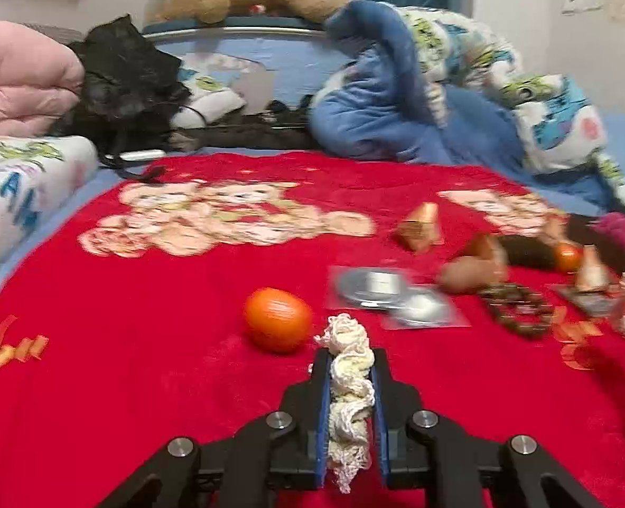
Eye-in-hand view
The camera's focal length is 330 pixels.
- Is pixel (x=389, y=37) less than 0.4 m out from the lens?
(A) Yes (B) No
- B
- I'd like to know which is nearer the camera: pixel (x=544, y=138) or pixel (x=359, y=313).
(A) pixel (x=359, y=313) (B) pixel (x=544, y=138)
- A
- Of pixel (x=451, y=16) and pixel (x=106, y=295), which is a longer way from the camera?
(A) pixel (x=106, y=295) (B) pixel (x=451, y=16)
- B
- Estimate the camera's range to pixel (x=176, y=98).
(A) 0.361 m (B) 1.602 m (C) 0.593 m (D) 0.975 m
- D
